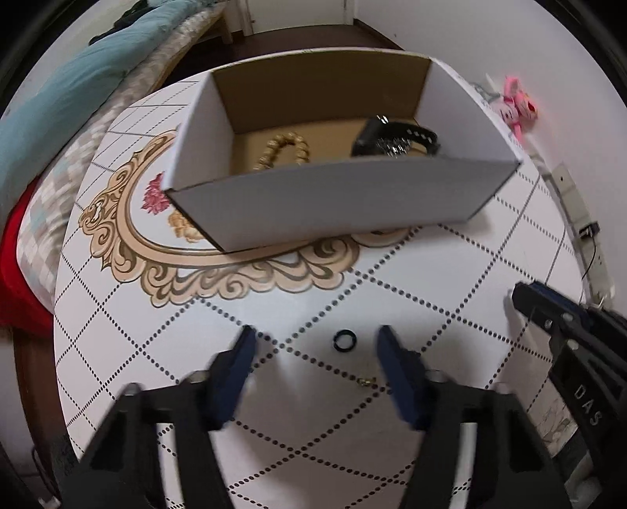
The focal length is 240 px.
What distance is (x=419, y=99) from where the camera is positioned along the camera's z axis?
16.1cm

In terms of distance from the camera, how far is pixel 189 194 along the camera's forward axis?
0.09 meters

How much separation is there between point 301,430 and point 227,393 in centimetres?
6.7

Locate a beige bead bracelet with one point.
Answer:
(284,151)

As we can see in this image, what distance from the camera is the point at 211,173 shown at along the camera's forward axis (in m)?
0.13

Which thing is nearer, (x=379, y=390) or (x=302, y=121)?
(x=379, y=390)

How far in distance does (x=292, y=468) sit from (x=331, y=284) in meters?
0.12

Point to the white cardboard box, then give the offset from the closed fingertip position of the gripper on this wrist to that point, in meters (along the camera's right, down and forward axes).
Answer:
(333, 204), offset (0.009, -0.064, -0.018)

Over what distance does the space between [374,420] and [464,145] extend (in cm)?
18.7

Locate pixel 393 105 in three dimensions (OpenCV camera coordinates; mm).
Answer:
(69, -142, 170)

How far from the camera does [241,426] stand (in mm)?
115

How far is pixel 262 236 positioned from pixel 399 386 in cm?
10.4

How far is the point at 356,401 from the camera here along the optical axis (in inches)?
4.69

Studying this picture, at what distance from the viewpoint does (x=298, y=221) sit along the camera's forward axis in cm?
12.4

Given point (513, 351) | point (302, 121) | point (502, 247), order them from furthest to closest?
point (302, 121)
point (502, 247)
point (513, 351)

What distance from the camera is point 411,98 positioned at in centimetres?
16.0

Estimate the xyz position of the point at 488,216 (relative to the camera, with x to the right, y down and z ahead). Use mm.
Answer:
(138, -40, 152)

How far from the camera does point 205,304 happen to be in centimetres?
13.9

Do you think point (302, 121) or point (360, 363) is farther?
point (302, 121)
